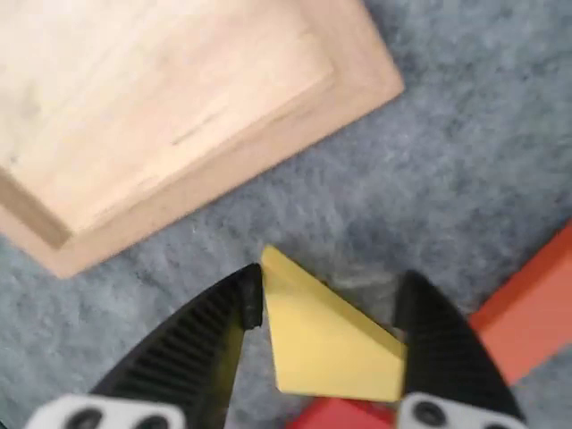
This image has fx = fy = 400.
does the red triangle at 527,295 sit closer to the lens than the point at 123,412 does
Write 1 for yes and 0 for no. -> 0
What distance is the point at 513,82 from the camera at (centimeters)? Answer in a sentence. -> Seen from the camera, the point at 513,82 lies at a depth of 9.4 cm.
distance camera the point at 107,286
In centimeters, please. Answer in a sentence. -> The distance from the camera to the point at 107,286 is 14.3 cm.
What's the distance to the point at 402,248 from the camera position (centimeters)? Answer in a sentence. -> Looking through the camera, the point at 402,248 is about 12.1 cm away.
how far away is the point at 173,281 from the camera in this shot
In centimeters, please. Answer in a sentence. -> The distance from the camera to the point at 173,281 is 13.9 cm.
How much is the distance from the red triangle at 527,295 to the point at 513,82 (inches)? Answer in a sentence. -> A straight line from the red triangle at 527,295 to the point at 513,82 would be 2.4 in long.
